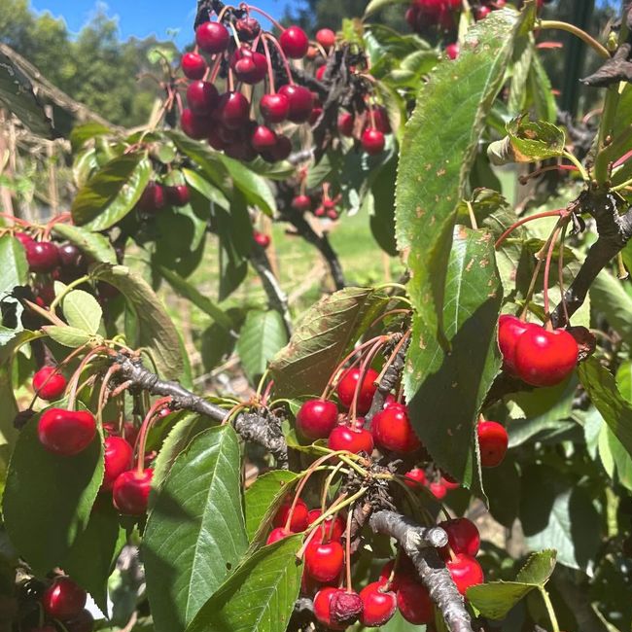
(1) Verify: width of the cherry at <545, 356> > 60 millimeters? (yes/no)
Solution: No.
(2) How far away from the viewer does the green leaf at <448, 153> sit?
Solution: 330 millimeters.
